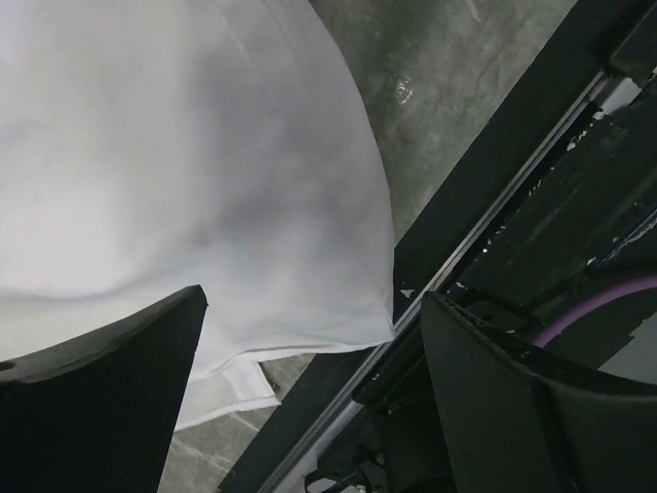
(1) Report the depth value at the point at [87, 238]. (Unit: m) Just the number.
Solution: 0.184
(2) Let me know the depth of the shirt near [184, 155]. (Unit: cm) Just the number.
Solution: 16.3
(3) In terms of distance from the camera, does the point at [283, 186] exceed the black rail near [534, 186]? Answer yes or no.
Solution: No
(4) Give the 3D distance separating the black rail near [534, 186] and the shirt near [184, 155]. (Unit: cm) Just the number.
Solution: 16.7
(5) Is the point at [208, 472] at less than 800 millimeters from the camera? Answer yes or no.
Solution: Yes
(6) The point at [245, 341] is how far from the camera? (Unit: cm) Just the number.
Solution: 23.0
